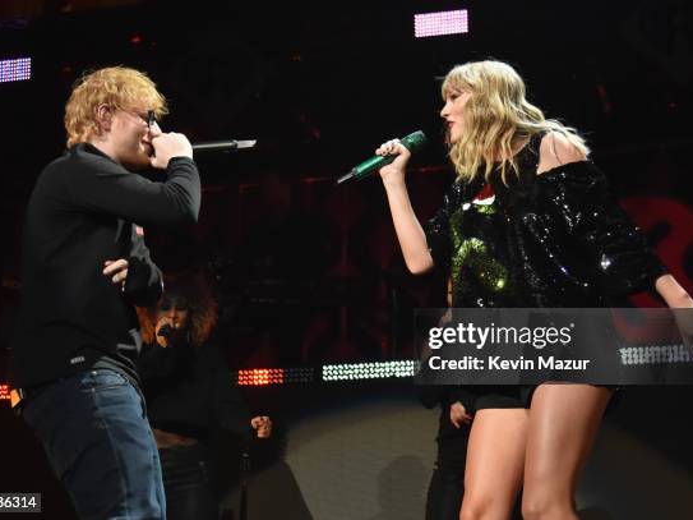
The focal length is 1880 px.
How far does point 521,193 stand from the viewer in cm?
484

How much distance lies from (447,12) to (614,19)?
100 centimetres

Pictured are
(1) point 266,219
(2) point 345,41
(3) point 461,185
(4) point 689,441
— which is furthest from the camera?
(1) point 266,219

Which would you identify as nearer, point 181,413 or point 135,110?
point 135,110

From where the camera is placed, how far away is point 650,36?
1045 centimetres

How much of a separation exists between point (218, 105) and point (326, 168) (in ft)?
3.46

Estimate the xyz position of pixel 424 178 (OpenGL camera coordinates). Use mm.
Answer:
(639, 670, -15407)

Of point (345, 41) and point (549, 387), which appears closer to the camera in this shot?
point (549, 387)

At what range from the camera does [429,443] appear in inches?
313

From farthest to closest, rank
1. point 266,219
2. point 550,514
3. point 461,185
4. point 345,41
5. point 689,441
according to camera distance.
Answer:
point 266,219, point 345,41, point 689,441, point 461,185, point 550,514

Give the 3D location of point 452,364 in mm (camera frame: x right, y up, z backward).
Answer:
(289, -286, -5133)

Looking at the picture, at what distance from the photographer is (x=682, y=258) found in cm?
1380

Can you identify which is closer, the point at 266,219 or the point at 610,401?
the point at 610,401

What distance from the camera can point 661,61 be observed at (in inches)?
418

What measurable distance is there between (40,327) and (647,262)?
147 cm

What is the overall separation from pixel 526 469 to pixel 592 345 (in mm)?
340

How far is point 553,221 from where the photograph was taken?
4.75m

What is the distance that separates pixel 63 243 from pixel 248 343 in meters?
10.1

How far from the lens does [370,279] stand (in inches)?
510

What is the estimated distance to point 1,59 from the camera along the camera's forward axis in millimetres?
12676

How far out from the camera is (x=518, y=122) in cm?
505

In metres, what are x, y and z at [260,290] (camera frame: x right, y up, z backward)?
(-0.55, -0.20, -12.03)

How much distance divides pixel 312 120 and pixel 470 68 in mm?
7079
